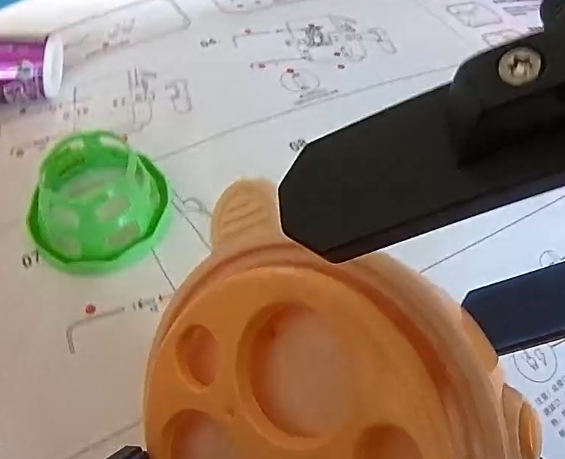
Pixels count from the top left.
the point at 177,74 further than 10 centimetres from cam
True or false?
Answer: True.
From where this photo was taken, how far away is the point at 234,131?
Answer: 27.0 centimetres.
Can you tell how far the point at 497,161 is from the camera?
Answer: 6.8 centimetres.
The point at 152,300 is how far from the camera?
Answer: 21.1 centimetres.
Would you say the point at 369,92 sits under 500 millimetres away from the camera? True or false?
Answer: True.
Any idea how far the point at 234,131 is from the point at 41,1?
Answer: 17.3 centimetres.
